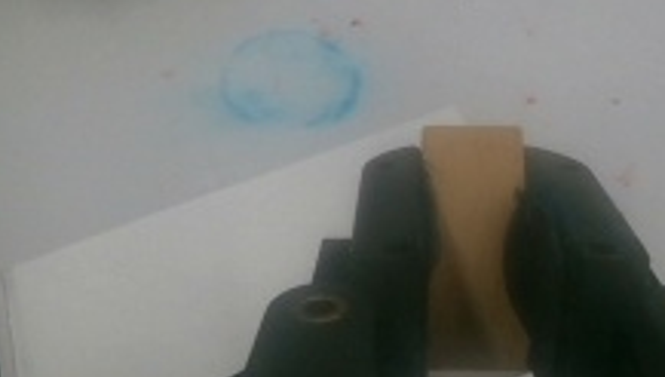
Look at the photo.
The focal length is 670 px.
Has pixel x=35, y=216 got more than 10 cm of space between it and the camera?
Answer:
yes
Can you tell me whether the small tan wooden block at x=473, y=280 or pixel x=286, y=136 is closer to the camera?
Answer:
the small tan wooden block at x=473, y=280
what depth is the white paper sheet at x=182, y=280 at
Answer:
19.8 cm
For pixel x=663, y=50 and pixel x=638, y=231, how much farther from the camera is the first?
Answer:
4.2 cm
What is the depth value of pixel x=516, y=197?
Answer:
9.9 cm
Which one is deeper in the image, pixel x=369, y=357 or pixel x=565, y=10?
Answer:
pixel x=565, y=10
